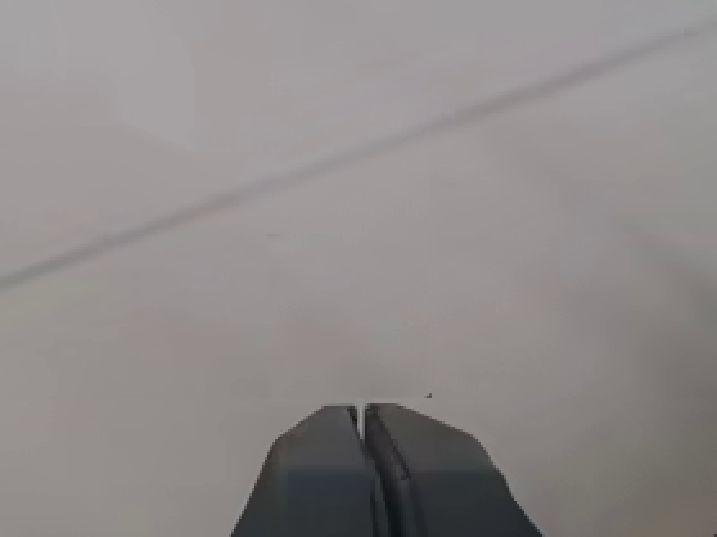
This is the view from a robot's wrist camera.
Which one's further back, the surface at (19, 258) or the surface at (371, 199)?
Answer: surface at (371, 199)
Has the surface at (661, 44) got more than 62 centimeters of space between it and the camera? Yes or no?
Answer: No.
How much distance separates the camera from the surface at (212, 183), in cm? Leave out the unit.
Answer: 25.2
